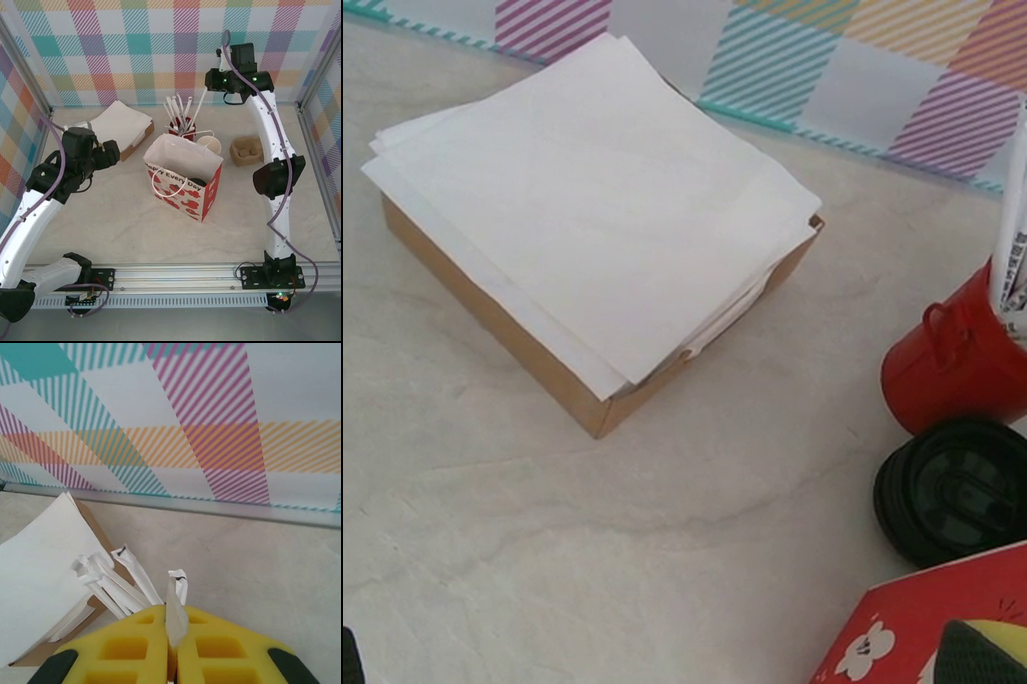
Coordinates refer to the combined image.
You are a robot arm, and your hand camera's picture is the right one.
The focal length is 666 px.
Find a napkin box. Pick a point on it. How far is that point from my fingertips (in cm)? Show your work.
Where the fingertips would meet: pixel (648, 658), depth ≈ 9.3 cm
Napkin box: pixel (601, 220), depth ≈ 40.1 cm
Ahead = object depth - fingertip depth = 40.1 - 9.3 = 30.8 cm
Right of the fingertips ≈ -2.5 cm
Down from the fingertips ≈ -14.8 cm
Distance = √(ahead² + right² + down²) = √(30.8² + (-2.5)² + (-14.8)²) = 34.3 cm
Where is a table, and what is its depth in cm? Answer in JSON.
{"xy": [449, 558], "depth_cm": 36.2}
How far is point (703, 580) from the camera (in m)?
0.388
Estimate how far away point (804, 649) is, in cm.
38.4
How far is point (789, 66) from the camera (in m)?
0.528
